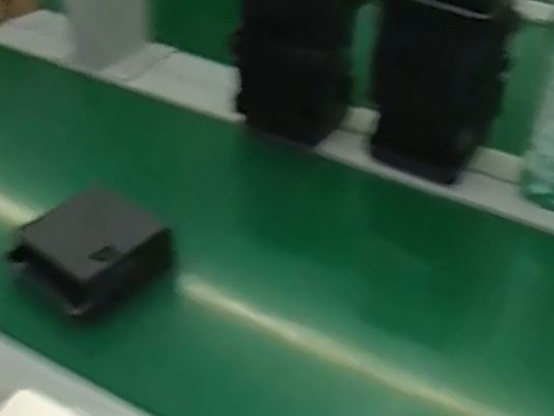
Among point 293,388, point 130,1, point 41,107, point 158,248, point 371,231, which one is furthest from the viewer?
point 41,107

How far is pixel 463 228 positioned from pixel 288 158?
0.183 metres

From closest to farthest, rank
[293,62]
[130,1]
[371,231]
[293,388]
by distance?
1. [293,62]
2. [371,231]
3. [130,1]
4. [293,388]

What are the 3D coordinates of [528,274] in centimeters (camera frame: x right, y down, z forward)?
(24.5, 6.5, 73.2)

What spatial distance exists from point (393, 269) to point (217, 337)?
267 millimetres

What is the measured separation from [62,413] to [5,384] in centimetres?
7.8

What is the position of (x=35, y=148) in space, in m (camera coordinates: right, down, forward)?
(-0.354, -0.089, 1.151)

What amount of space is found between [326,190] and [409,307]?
5.71 inches

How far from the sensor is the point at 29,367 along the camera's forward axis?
545 mm

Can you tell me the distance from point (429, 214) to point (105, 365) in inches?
16.95

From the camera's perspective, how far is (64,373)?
56.0cm

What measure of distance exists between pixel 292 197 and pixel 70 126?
1.437 ft

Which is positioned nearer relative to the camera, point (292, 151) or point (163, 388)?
point (292, 151)

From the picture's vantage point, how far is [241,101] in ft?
2.357

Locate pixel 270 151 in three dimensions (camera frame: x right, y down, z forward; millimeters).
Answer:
(-6, -56, 757)

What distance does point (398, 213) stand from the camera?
2.423ft

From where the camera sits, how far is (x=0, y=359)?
0.536 m

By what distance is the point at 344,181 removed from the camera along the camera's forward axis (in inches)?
29.33

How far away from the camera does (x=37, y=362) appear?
551mm

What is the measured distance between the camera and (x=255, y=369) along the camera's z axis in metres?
0.936

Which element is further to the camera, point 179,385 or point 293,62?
point 179,385

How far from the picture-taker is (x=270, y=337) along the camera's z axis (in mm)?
938

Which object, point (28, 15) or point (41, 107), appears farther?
point (41, 107)
